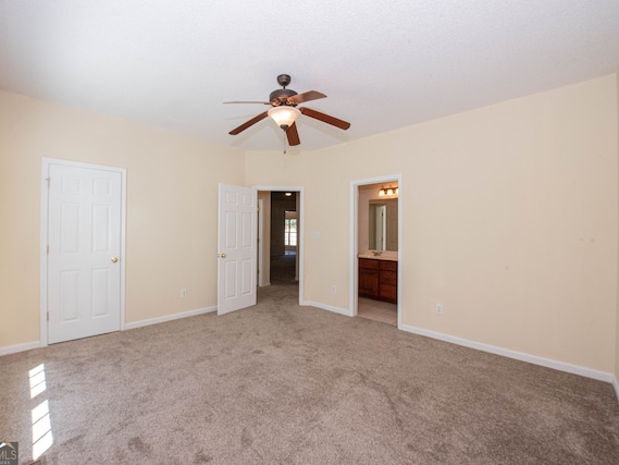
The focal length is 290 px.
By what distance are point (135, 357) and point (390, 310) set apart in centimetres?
343

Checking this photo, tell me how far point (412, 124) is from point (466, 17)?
71.1 inches

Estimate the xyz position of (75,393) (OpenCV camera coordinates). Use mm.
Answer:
(-1774, 1217, 2120)

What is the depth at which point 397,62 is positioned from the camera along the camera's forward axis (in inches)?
90.2

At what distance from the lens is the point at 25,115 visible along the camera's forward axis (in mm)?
2790

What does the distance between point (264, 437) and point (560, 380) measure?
8.20ft

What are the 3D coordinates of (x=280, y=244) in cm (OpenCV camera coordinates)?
(-129, 51, 1238)

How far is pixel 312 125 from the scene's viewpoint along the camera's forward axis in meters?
3.60

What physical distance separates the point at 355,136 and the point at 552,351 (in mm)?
3161

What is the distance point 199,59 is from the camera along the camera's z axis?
2.21 metres

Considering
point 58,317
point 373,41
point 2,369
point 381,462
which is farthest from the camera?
point 58,317

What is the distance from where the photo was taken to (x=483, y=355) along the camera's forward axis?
3001 mm

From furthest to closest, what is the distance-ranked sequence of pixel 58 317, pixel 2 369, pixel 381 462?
pixel 58 317 > pixel 2 369 > pixel 381 462

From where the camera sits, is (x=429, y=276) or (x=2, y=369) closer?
(x=2, y=369)

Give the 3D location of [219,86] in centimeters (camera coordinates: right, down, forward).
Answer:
(-83, -133, 262)

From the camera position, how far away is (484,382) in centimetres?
247

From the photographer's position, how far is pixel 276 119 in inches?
92.2

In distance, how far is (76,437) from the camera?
66.4 inches

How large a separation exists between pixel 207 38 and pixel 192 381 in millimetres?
2601

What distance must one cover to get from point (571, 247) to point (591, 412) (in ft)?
4.28

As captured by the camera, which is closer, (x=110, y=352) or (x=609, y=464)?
(x=609, y=464)

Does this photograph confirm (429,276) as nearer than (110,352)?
No

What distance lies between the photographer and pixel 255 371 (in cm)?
253
